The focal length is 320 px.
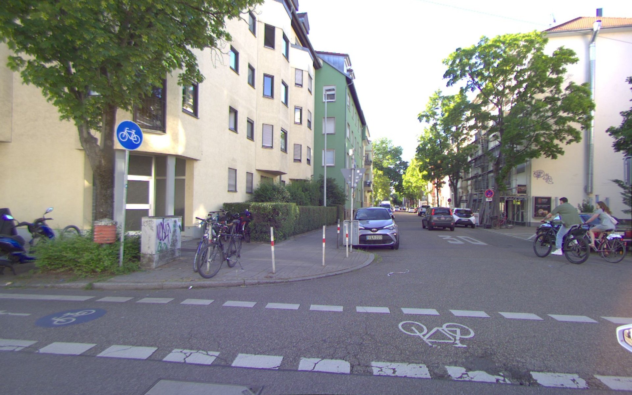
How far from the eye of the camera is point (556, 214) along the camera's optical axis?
9440 millimetres

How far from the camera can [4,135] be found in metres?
10.3

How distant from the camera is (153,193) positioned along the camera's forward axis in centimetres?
1255

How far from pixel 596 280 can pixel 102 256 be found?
9895 mm

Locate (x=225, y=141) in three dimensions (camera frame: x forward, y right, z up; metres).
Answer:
(14.62, -4.21, 2.54)

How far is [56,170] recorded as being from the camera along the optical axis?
10.2 meters

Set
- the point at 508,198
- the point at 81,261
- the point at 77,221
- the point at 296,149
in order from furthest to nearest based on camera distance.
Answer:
1. the point at 508,198
2. the point at 296,149
3. the point at 77,221
4. the point at 81,261

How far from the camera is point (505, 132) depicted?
2243cm

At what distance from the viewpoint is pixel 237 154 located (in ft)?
51.9

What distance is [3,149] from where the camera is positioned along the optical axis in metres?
10.4

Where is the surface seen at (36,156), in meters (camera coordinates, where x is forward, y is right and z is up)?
(10.23, -8.91, 1.32)

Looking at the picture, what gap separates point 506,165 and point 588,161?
250 inches

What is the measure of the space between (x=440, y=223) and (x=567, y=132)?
10.8 metres

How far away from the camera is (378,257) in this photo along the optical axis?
365 inches

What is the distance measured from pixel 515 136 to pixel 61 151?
24529mm

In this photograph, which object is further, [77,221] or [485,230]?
[485,230]

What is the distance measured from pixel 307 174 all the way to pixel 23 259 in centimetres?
1976

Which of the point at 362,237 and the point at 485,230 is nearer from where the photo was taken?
the point at 362,237

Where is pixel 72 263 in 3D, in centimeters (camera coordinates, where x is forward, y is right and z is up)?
(650, -494, -123)

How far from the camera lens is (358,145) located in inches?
1846

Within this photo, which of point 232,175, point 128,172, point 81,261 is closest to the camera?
point 81,261

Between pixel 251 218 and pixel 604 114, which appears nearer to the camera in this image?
pixel 251 218

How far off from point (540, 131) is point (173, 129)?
23730 mm
